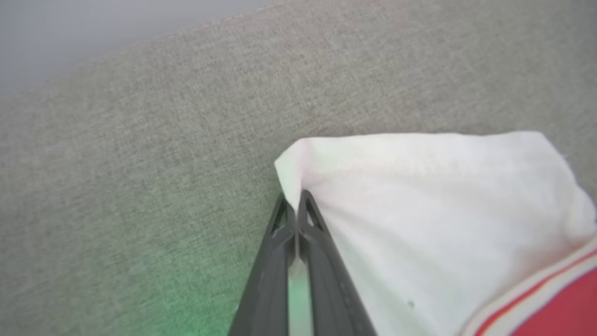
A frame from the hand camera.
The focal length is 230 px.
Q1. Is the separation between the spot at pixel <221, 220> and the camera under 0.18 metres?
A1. yes

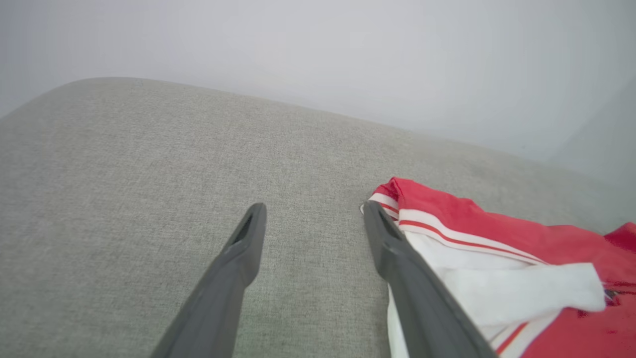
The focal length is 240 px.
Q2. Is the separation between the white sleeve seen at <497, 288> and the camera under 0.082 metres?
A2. no

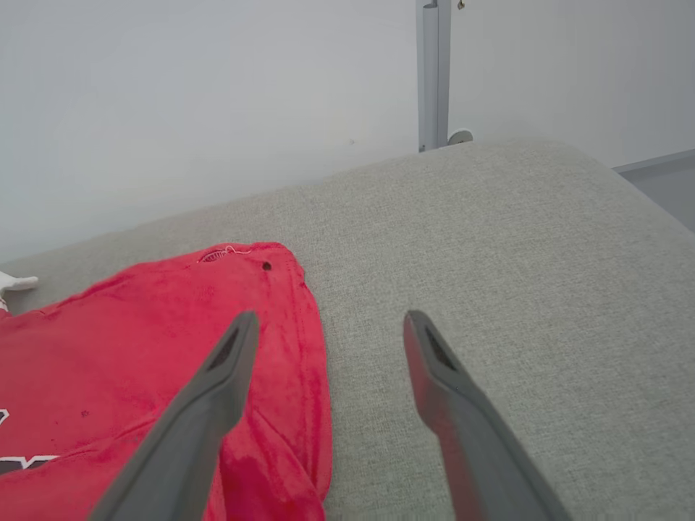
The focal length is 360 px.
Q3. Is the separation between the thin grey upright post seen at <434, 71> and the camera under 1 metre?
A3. yes

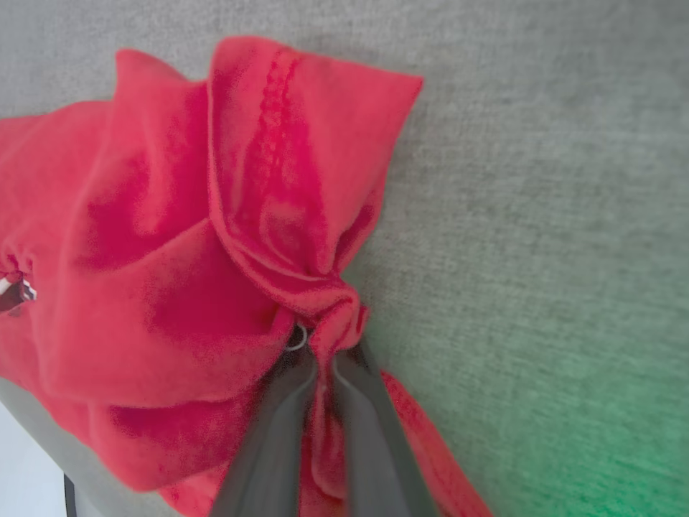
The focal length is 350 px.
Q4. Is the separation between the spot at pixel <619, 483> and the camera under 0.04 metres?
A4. no

